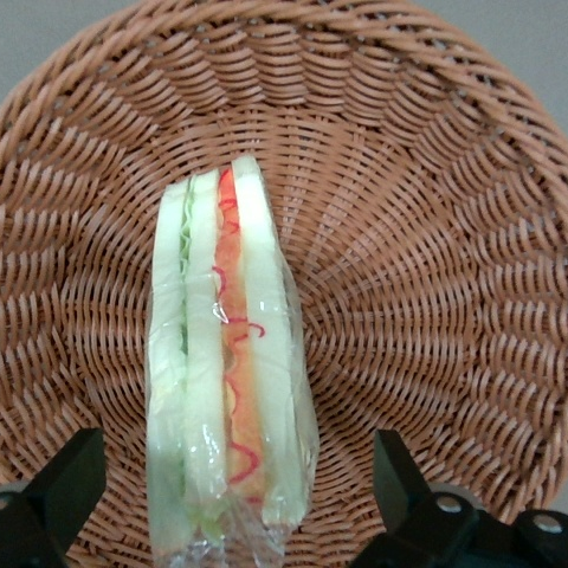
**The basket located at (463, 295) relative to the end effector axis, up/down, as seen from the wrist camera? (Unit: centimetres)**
up 3.8cm

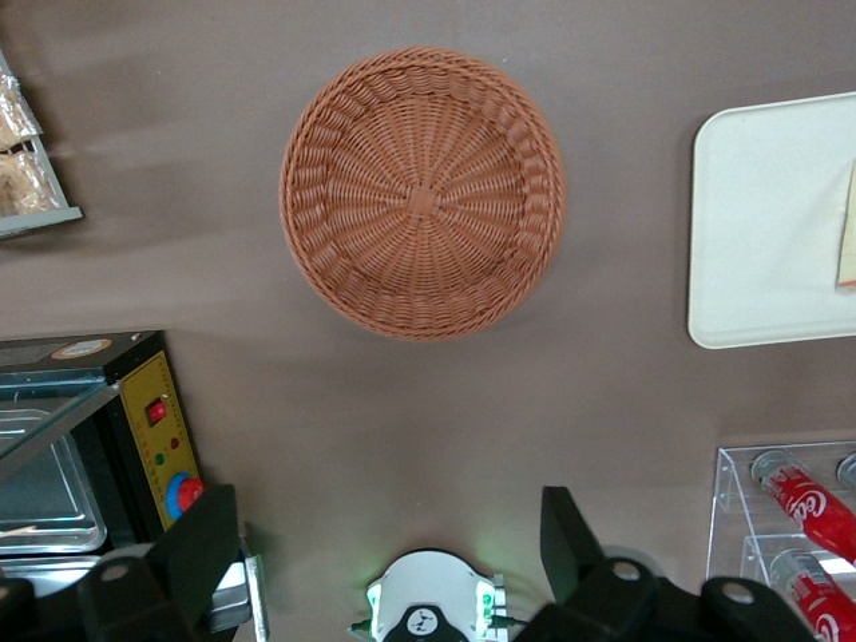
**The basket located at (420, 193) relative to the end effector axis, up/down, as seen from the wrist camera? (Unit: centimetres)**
up 13.0cm

